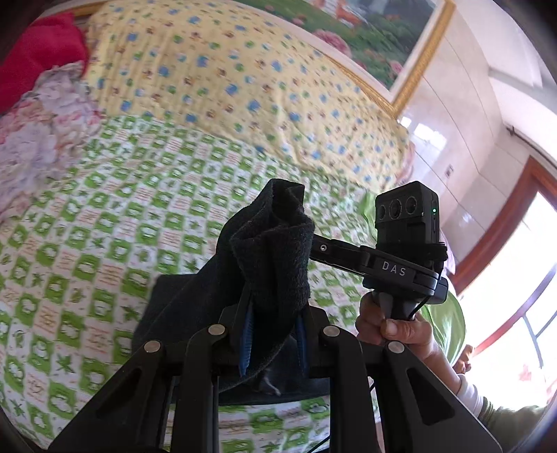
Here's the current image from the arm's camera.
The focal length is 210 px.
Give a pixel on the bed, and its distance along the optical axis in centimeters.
[104, 216], 27.8 centimetres

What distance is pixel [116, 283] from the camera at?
22.5 centimetres

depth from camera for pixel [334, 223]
60.9 centimetres

